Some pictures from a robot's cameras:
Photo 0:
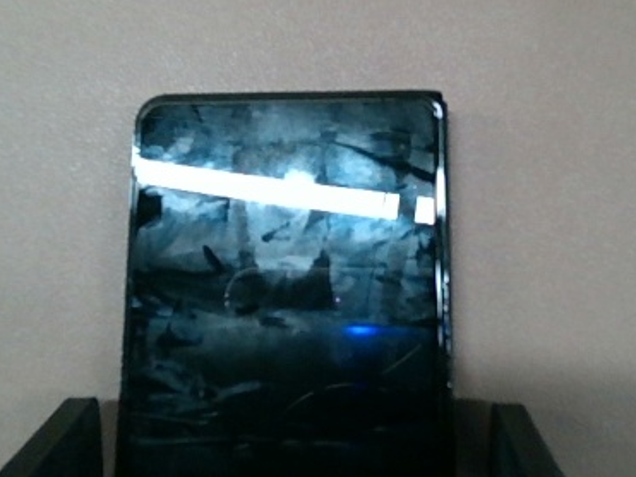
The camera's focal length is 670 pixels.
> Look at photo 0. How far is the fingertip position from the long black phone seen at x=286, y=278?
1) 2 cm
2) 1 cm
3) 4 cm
3
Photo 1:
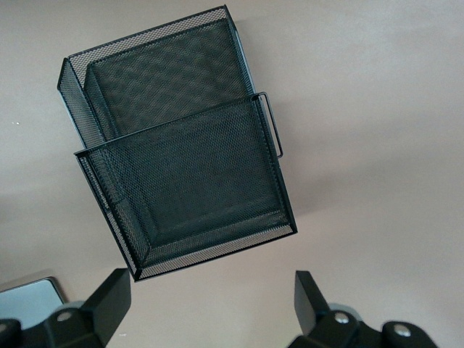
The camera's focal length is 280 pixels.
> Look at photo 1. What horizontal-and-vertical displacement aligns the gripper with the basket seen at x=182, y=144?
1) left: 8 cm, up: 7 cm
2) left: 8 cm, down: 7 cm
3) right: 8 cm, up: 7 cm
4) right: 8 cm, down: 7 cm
1
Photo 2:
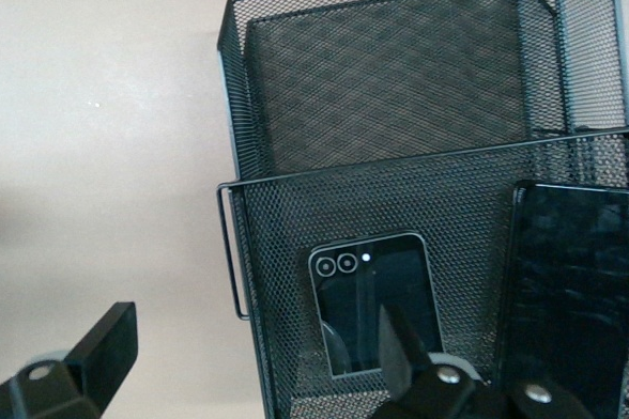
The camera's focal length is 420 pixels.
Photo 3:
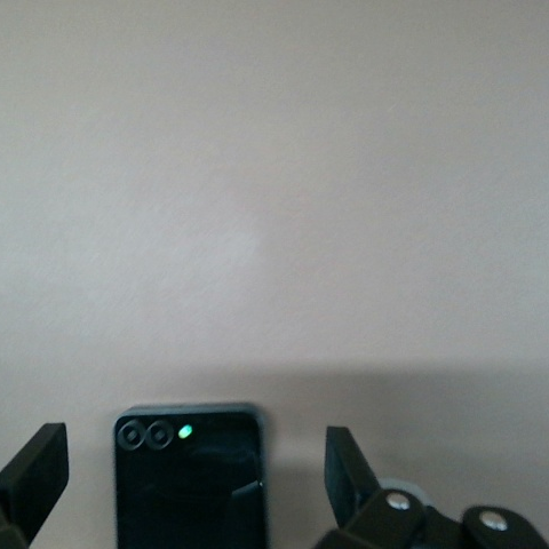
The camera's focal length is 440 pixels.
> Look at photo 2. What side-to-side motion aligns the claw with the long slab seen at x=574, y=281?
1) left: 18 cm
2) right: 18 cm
2
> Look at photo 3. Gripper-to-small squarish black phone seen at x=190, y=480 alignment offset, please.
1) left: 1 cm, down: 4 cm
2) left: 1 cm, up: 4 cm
1
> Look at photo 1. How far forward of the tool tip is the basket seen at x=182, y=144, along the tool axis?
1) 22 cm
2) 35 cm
2
